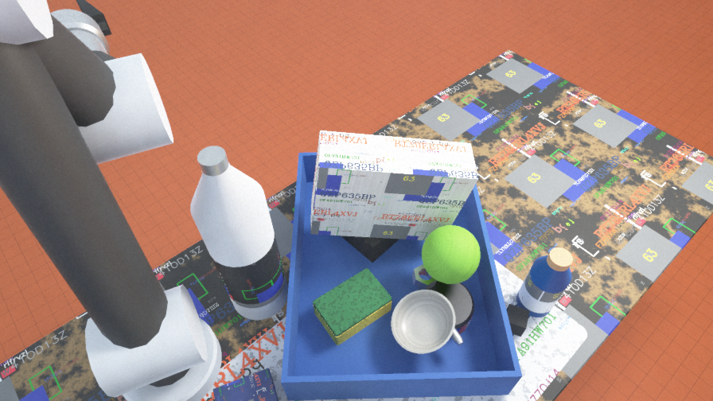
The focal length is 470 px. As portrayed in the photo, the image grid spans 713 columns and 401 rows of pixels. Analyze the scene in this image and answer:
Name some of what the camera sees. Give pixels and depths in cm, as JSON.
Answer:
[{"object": "box", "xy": [388, 185], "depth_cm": 63.0}, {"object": "sponge", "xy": [352, 305], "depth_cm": 68.5}, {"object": "bowl", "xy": [422, 321], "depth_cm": 67.0}, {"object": "nut", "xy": [422, 282], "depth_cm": 69.0}]

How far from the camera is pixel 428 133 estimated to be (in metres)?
0.97

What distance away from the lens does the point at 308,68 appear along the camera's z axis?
6.948 ft

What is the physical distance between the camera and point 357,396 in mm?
635

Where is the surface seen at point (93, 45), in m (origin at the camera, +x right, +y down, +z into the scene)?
(-0.317, -0.187, 0.569)

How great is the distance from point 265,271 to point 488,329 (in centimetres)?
33.9

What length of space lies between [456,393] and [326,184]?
1.084 feet

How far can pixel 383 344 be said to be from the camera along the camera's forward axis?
0.69 m

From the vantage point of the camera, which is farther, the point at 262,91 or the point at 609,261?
the point at 262,91

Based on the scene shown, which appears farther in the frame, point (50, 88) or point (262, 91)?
point (262, 91)

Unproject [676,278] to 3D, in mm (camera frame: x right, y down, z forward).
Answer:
(971, 238, 1429)

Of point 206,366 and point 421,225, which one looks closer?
point 206,366

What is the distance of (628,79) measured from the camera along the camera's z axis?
204.2 cm

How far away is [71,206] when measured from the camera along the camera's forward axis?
434mm

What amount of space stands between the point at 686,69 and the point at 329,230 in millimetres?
2120

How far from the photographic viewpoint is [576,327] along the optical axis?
70.4 centimetres

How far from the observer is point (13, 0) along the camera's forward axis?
0.33 metres

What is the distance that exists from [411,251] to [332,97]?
1322 mm
